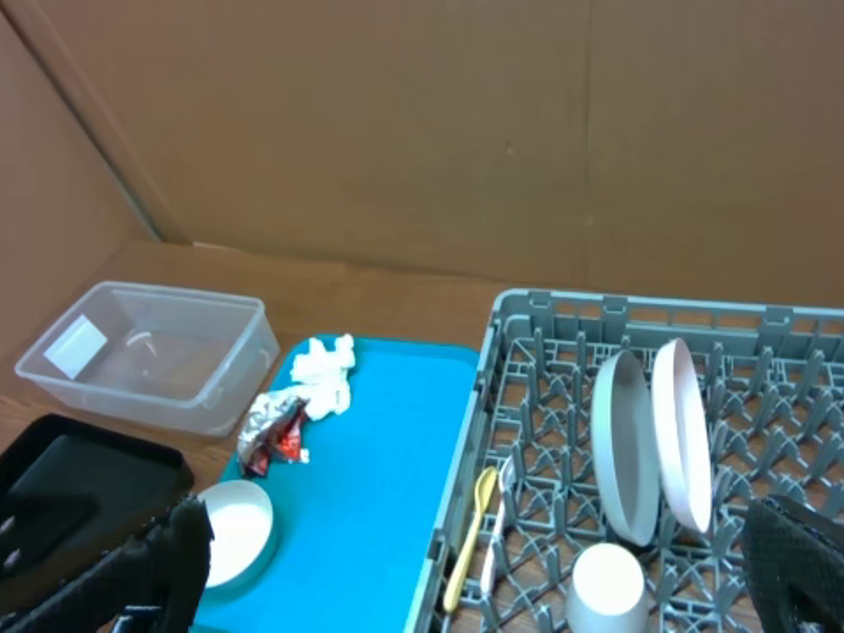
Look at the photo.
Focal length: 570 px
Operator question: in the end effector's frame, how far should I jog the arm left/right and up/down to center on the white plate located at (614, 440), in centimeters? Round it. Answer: right by 12 cm and down by 24 cm
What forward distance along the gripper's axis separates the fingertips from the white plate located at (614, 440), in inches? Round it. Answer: 13 in
